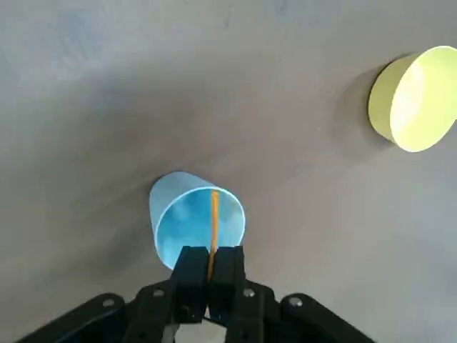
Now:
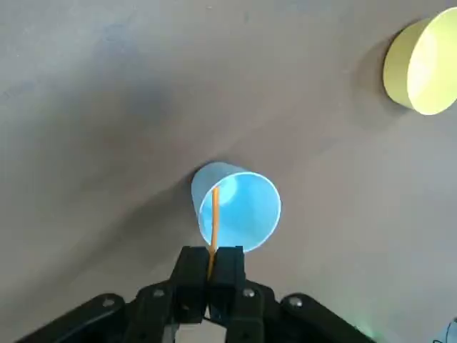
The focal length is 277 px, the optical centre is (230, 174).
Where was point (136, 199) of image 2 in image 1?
[86, 201]
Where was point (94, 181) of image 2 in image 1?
[40, 177]
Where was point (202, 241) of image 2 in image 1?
[157, 256]
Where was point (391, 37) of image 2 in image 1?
[379, 68]
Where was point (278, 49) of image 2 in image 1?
[258, 64]
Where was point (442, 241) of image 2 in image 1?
[419, 285]
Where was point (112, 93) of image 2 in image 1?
[70, 85]
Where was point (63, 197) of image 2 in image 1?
[2, 190]
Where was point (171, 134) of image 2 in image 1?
[133, 137]
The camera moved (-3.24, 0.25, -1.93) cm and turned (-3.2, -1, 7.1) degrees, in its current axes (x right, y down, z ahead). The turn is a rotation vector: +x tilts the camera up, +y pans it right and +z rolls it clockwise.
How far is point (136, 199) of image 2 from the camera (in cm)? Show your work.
In image 1: (86, 201)
Lens distortion: small
With the camera's turn undone = (86, 201) rotated by (3.2, 1, -7.1) degrees = (96, 202)
Shift in x = 96 - 136 = -40 px
Pixels from centre = 96 - 230 = -134 px
Depth = (focal length · move right - pixels from centre · move ahead) / shift = (277 · (-3.24) - (-134) · (-1.93)) / (-40) = (-897.48 - 258.62) / (-40) = -1156.1 / (-40) = 28.9 cm
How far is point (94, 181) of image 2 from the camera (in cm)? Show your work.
In image 1: (40, 177)
Lens distortion: small
With the camera's turn undone = (40, 177) rotated by (3.2, 1, -7.1) degrees = (48, 184)
Shift in x = 48 - 94 = -46 px
Pixels from centre = 48 - 230 = -182 px
Depth = (focal length · move right - pixels from centre · move ahead) / shift = (277 · (-3.24) - (-182) · (-1.93)) / (-46) = (-897.48 - 351.26) / (-46) = -1248.74 / (-46) = 27.1 cm
